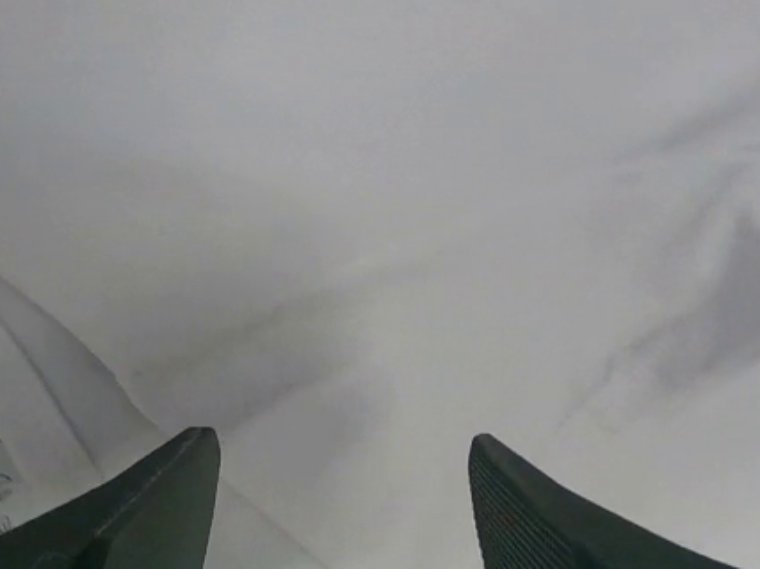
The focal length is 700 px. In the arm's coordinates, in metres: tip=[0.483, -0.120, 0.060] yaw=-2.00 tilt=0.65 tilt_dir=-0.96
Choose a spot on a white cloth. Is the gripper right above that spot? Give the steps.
White cloth: pixel (376, 196)
Spot straight below the gripper: (289, 388)
Gap right in the image ~ 0.022 m
Gap up in the image ~ 0.048 m
Image right, in the arm's axes = (cos(yaw), sin(yaw)) = (cos(-2.00), sin(-2.00)) = (-0.416, -0.909)
Image up, in the arm's axes = (-sin(yaw), cos(yaw)) = (0.909, -0.416)
Move = gap right * image right + gap up * image up = 0.022 * (-0.416, -0.909) + 0.048 * (0.909, -0.416) = (0.034, -0.040) m
Target = tip + move = (0.483, -0.120) + (0.034, -0.040) = (0.517, -0.160) m
Distance to move = sqrt(0.034**2 + (-0.040)**2) = 0.052 m
Lined up (within 0.02 m)? 0.052 >= 0.02, so no
